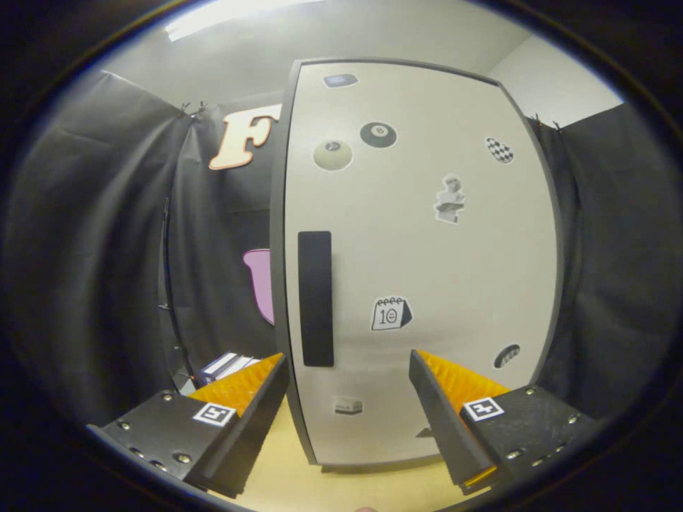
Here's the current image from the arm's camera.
**The spot at x=219, y=181 is how far from the camera in cm? Format: JSON**
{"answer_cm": 68.7}

**What distance is the spot at x=229, y=296 from the camera at in cm? Format: JSON**
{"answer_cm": 68.1}

**Depth of the spot at x=242, y=195 from the viewer in cm? Format: JSON**
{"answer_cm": 67.8}

**How far apart, point to point, are the spot at x=191, y=380 and the spot at x=219, y=181 in cm? Format: JSON**
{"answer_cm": 88.6}

